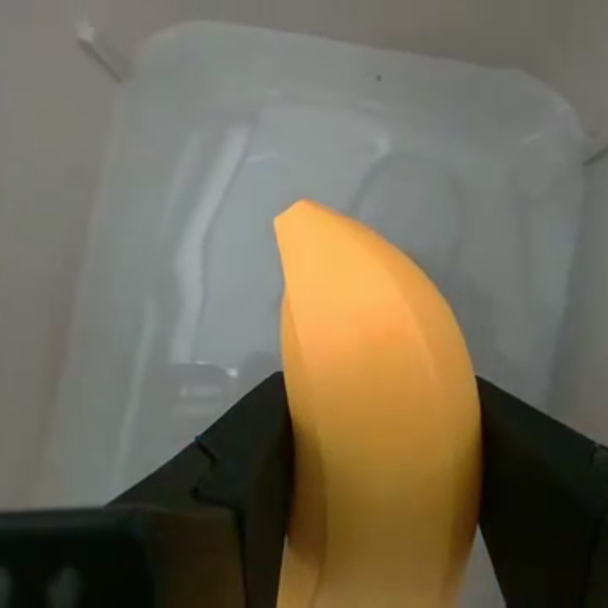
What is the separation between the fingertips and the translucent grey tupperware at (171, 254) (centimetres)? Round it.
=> Estimated at 7 centimetres.
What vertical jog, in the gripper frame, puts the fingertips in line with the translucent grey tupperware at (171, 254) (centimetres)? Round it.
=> Go 2 centimetres up.
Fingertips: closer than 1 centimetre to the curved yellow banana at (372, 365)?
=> No.
